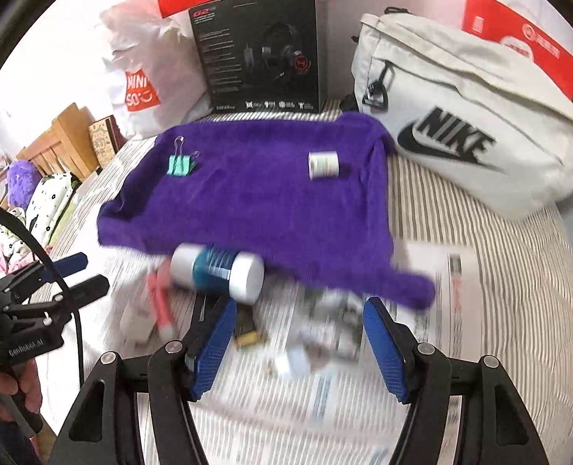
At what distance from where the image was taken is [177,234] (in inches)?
8.36

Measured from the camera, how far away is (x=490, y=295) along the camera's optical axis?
0.169m

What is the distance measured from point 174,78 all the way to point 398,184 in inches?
15.80

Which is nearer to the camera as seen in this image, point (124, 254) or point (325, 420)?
point (325, 420)

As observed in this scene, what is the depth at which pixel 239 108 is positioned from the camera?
407mm

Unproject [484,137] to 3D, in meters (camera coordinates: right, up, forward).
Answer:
(0.215, 0.108, 0.180)

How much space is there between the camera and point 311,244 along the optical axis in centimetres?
22.5

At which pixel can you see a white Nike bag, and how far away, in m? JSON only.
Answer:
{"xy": [470, 130], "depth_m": 0.188}

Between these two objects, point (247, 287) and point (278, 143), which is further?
point (278, 143)

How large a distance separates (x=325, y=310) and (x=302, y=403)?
0.081 metres

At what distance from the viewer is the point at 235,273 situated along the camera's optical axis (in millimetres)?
170

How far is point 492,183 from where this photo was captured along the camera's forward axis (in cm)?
20.1

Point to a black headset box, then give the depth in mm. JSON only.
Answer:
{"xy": [261, 53], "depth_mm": 303}

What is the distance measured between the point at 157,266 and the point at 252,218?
121 mm

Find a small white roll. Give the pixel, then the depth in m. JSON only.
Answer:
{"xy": [323, 165], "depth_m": 0.254}

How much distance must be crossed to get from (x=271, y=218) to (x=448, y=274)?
0.188 meters

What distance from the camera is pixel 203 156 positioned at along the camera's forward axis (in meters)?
0.335

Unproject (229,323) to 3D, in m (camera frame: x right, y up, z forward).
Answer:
(-0.026, -0.041, 0.101)

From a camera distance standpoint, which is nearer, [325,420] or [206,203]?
[325,420]

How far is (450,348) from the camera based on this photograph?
0.150 metres

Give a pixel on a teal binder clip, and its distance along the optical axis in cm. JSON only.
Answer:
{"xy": [181, 165], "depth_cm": 30.9}

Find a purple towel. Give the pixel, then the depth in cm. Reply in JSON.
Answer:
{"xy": [257, 200], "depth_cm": 26.6}
